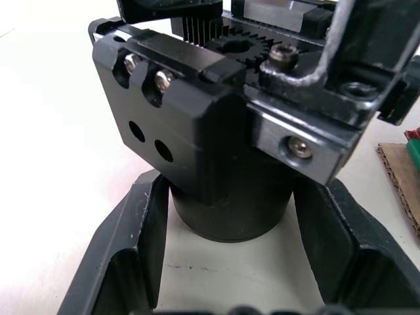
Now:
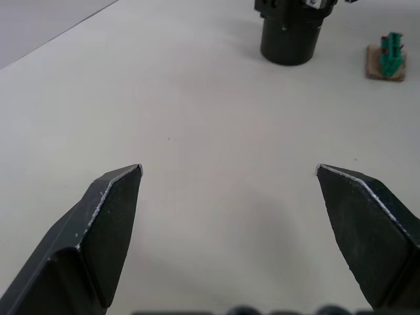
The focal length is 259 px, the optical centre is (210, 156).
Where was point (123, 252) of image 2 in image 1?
on the gripper
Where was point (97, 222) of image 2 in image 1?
on the gripper
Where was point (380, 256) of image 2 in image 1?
on the gripper
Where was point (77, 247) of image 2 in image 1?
on the gripper
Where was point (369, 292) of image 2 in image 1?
on the gripper
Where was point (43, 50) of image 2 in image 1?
out of view
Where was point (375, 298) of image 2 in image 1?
on the gripper
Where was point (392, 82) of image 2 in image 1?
out of view
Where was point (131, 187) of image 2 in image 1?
on the gripper
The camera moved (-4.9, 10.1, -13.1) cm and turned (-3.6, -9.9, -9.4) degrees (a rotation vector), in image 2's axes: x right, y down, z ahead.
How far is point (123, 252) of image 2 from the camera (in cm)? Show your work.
In image 1: it moves with the camera, so can't triangulate
Estimated depth ≈ 7.8 cm
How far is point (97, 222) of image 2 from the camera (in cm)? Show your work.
In image 1: it moves with the camera, so can't triangulate
Estimated depth ≈ 6.3 cm
